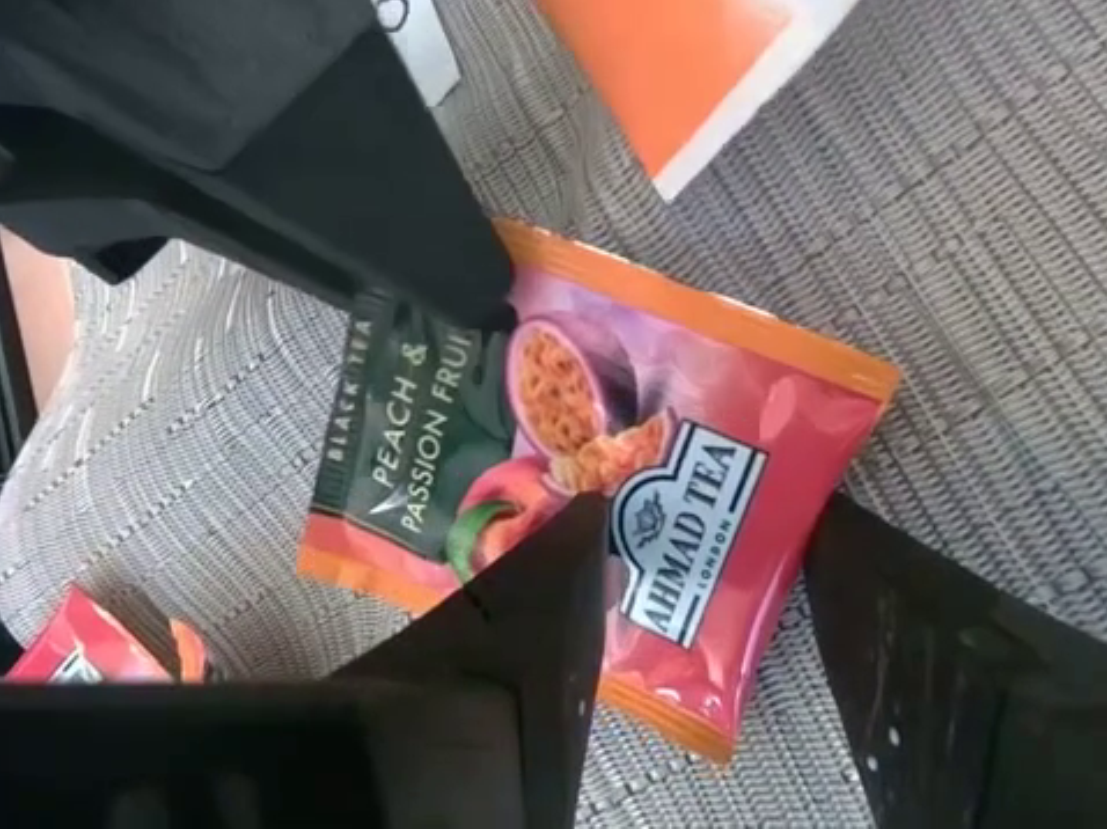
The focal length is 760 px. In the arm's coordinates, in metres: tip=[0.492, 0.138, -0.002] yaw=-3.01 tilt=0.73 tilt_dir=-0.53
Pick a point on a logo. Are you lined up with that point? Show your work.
Logo: pixel (682, 540)
Going straight down, the gripper lands at: (718, 542)
Offset right in the image: about -0.001 m
Offset up in the image: about 0.001 m
Image right, in the arm's axes = (cos(yaw), sin(yaw)) = (cos(-3.01), sin(-3.01)) = (-0.991, -0.131)
Image up, in the arm's axes = (-sin(yaw), cos(yaw)) = (0.131, -0.991)
Move = offset right * image right + offset up * image up = -0.001 * (-0.991, -0.131) + 0.001 * (0.131, -0.991) = (0.001, -0.001) m
Goal = tip + move = (0.492, 0.138) + (0.001, -0.001) = (0.493, 0.137) m
Length of the move = sqrt(0.001^2 + (-0.001)^2) = 0.001 m
Lined up (within 0.02 m)? 0.001 < 0.02, so yes
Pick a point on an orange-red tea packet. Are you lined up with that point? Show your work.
Orange-red tea packet: pixel (707, 413)
Going straight down, the gripper lands at: (718, 542)
Offset right in the image: about 0.003 m
Offset up in the image: about 0.018 m
Image right, in the arm's axes = (cos(yaw), sin(yaw)) = (cos(-3.01), sin(-3.01)) = (-0.991, -0.131)
Image up, in the arm's axes = (-sin(yaw), cos(yaw)) = (0.131, -0.991)
Move = offset right * image right + offset up * image up = 0.003 * (-0.991, -0.131) + 0.018 * (0.131, -0.991) = (-0.001, -0.018) m
Goal = tip + move = (0.492, 0.138) + (-0.001, -0.018) = (0.491, 0.120) m
Length of the move = sqrt((-0.001)^2 + (-0.018)^2) = 0.018 m
Lined up (within 0.02 m)? 0.018 < 0.02, so yes
